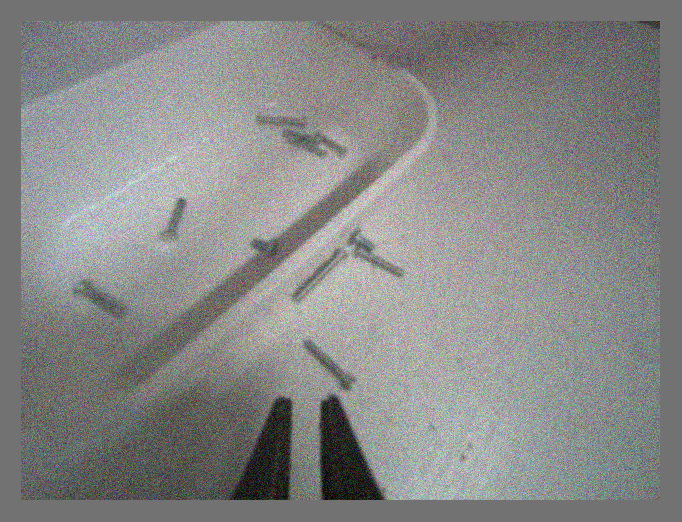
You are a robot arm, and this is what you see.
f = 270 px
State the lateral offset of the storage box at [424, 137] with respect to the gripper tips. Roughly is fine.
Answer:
Right by 0.06 metres
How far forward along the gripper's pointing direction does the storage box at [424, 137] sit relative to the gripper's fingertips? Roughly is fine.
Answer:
0.09 metres
